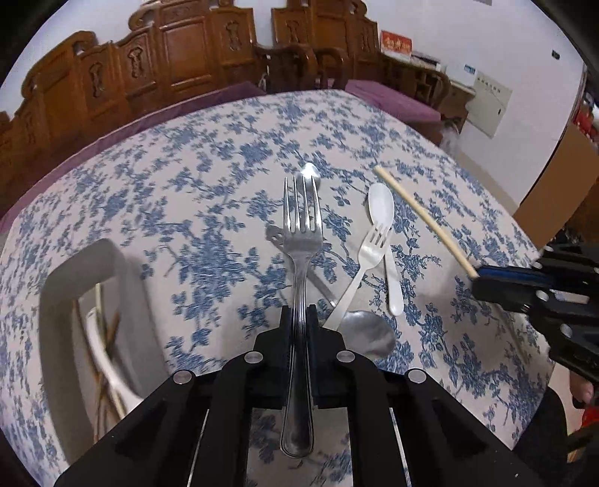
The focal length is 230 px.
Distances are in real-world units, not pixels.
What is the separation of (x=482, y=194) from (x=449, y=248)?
329mm

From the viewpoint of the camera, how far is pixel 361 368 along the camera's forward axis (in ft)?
0.239

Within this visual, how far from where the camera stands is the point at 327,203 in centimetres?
25.9

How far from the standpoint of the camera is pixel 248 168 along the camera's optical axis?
0.293 metres

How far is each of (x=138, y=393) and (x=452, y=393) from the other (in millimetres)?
271

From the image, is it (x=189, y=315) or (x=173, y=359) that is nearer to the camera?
(x=173, y=359)

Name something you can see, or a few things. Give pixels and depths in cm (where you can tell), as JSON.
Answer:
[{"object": "white plastic fork", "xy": [369, 262], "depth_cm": 21.6}, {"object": "worktop", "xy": [150, 180], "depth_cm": 28.0}, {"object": "grey organiser tray", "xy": [75, 270]}, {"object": "steel fork", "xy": [302, 232], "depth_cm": 15.9}, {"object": "big steel spoon", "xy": [369, 335], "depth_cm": 17.2}]

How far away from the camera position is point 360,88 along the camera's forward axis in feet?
2.895

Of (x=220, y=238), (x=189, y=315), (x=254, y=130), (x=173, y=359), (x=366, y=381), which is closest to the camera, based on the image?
(x=366, y=381)

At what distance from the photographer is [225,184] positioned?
27.3 centimetres

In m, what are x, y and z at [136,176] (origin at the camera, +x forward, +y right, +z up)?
(0.289, -0.263, 0.127)

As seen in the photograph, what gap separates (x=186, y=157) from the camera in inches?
12.31

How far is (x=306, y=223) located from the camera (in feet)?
0.526

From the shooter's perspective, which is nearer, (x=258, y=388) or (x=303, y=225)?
(x=258, y=388)

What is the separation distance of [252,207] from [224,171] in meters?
0.087

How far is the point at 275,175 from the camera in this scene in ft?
0.934

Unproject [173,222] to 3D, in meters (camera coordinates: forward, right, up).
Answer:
(0.235, -0.145, 0.037)

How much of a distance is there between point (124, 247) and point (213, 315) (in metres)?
0.149
